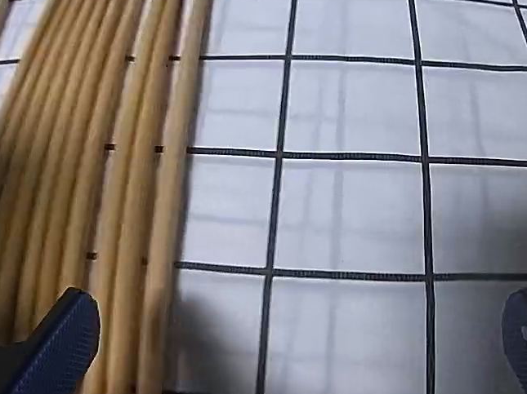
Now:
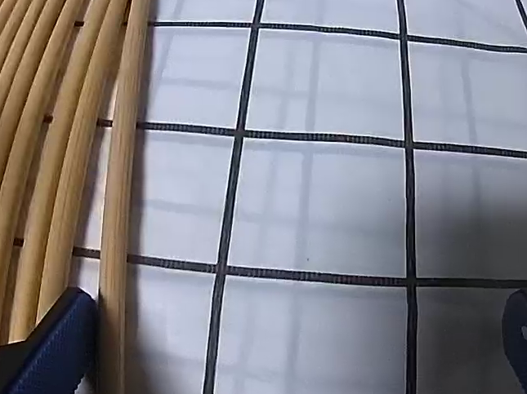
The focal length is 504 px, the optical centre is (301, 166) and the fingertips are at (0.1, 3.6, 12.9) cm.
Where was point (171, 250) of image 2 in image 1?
[224, 257]
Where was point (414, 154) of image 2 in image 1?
[430, 168]
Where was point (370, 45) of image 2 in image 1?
[389, 71]
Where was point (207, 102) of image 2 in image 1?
[248, 128]
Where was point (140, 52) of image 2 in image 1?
[187, 84]
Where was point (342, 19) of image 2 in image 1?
[364, 48]
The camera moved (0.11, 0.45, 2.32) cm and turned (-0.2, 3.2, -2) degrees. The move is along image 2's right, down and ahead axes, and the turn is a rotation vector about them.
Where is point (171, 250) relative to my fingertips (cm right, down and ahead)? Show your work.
Same point in image 1: (224, 257)
Lens distortion: too large to triangulate
Estimated depth ≈ 12.3 cm
Right of the camera = (x − centre x) × depth ÷ focal length = (171 − 301) × 12.3 ÷ 504 = -3.2 cm
Down from the camera = (y − centre y) × depth ÷ focal length = (250 − 166) × 12.3 ÷ 504 = 2.1 cm
From the fingertips = (right, down, depth) − fingertips = (-3.2, 2.1, 12.3) − (0.1, 3.6, 12.9) = (-3.3, -1.5, -0.6) cm
Would the fingertips close on that exact spot? maybe
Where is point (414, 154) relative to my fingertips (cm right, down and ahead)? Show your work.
Same point in image 1: (430, 168)
Lens distortion: too large to triangulate
Estimated depth ≈ 13.7 cm
Right of the camera = (x − centre x) × depth ÷ focal length = (414 − 301) × 13.7 ÷ 504 = 3.1 cm
Down from the camera = (y − centre y) × depth ÷ focal length = (154 − 166) × 13.7 ÷ 504 = -0.3 cm
From the fingertips = (right, down, depth) − fingertips = (3.1, -0.3, 13.7) − (0.1, 3.6, 12.9) = (3.0, -3.9, 0.8) cm
Would the fingertips close on that exact spot? no
